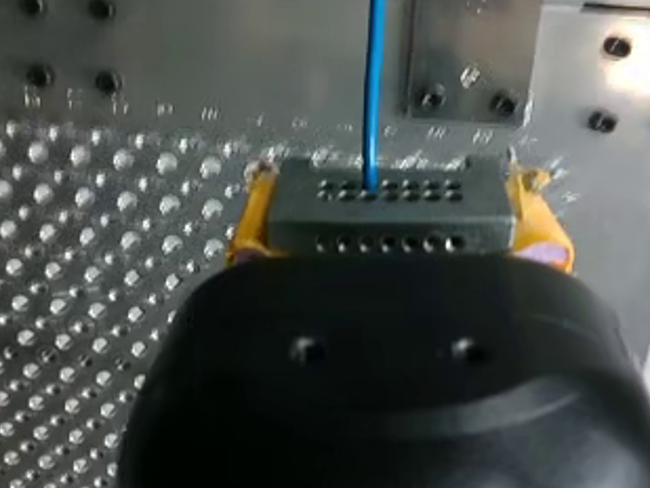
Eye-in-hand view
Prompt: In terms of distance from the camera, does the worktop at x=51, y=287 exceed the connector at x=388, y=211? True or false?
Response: true

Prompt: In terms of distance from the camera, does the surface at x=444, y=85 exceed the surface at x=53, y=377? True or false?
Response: false

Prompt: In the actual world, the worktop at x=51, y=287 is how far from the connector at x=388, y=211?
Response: 26.2 centimetres

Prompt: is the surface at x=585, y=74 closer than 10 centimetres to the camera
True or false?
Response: false

